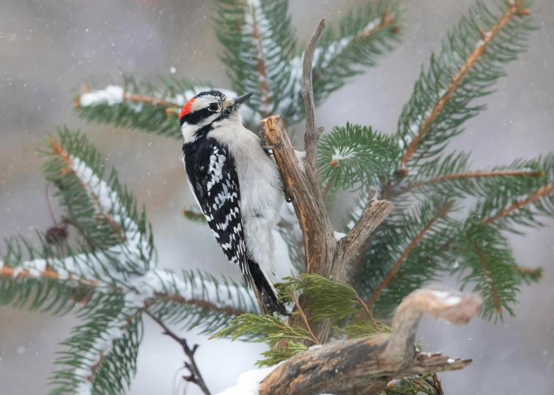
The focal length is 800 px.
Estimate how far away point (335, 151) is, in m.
0.462
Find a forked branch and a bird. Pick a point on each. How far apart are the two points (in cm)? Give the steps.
Forked branch: at (314, 204), depth ≈ 47.0 cm
Bird: at (234, 189), depth ≈ 58.2 cm
Gap in the image plane ≈ 5.4 cm
Depth gap = 58.2 - 47.0 = 11.2 cm
Total distance = √(gap in the image plane² + depth gap²) = √(5.4² + 11.2²) = 12.4 cm
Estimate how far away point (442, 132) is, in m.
0.506
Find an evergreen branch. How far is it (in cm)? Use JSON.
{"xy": [146, 104], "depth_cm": 52.0}
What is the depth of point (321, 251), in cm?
46.2
